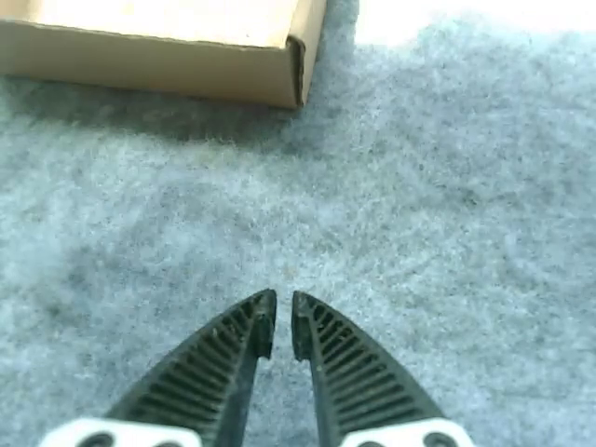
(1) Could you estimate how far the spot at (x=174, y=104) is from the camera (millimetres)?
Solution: 184 millimetres
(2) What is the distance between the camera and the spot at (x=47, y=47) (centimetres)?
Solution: 16.1 centimetres
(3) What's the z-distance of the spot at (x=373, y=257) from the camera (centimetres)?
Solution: 15.8 centimetres
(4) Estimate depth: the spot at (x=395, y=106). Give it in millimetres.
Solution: 178 millimetres
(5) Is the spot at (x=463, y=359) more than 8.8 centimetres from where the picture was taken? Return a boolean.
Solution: true
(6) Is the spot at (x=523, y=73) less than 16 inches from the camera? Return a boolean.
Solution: true
